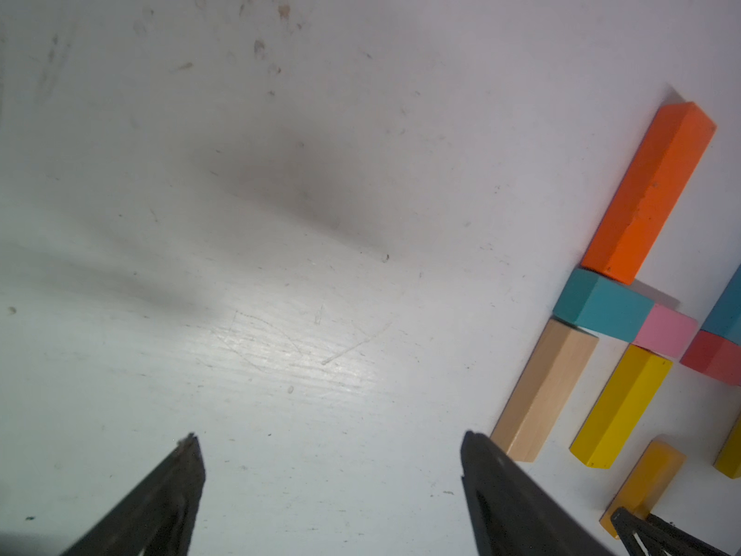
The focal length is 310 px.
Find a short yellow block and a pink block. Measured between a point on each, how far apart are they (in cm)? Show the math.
Short yellow block: pixel (640, 373), depth: about 21.4 cm
Pink block: pixel (668, 329), depth: about 20.5 cm
Offset across the image: about 3.2 cm
Depth offset = 21.4 - 20.5 = 0.9 cm
Straight-line distance = sqrt(offset across the image^2 + depth offset^2) = sqrt(3.2^2 + 0.9^2) = 3.3 cm
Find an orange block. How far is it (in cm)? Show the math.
Pixel: (681, 132)
Opposite edges: (624, 177), (674, 204)
Span in pixels = sqrt((674 - 624)^2 + (204 - 177)^2) = 57 px
Physical span: about 3.0 cm
Distance from the camera = focal length * physical span / span in pixels = 310 * 3.0 / 57 = 16.3 cm
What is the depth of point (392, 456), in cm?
18.4
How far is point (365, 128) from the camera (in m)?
0.127
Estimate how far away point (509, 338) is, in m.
0.183
